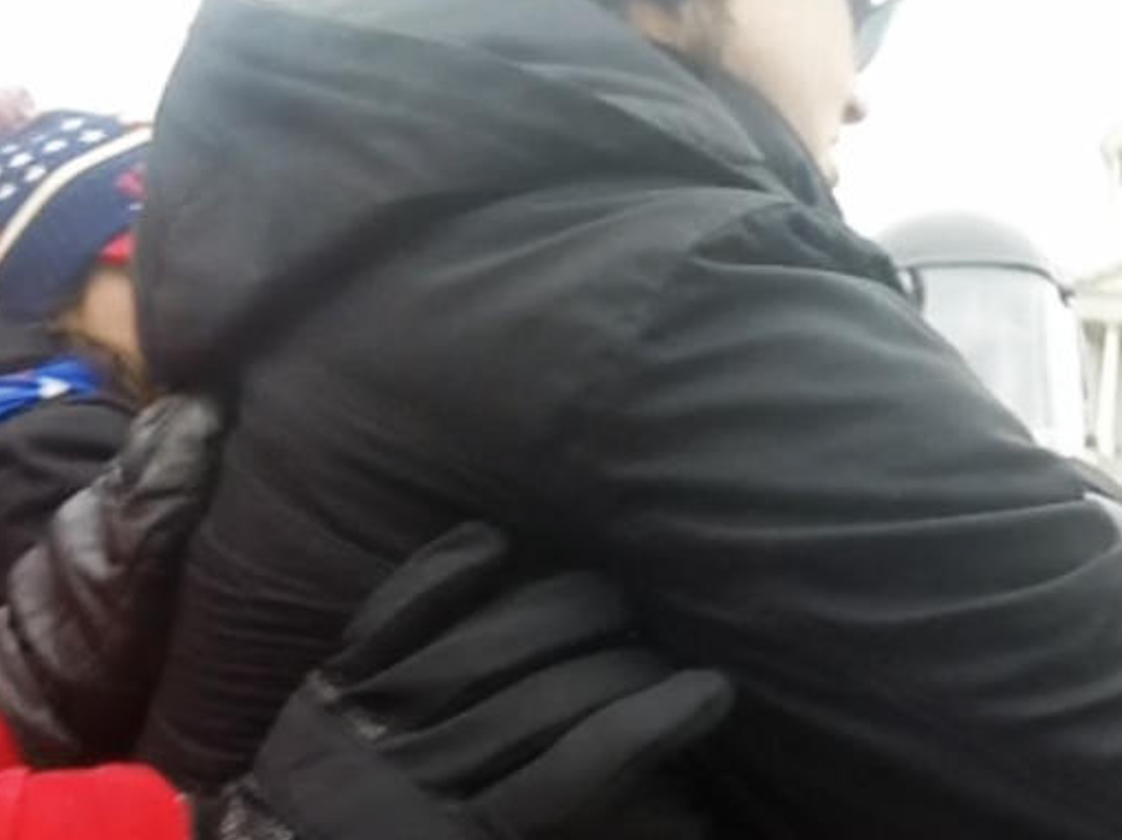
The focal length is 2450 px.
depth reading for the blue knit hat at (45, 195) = 2.83 metres
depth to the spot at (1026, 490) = 1.63 metres
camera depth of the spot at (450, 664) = 1.66 metres
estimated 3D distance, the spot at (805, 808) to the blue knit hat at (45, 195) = 1.43 metres
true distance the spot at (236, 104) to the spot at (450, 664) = 0.44 metres
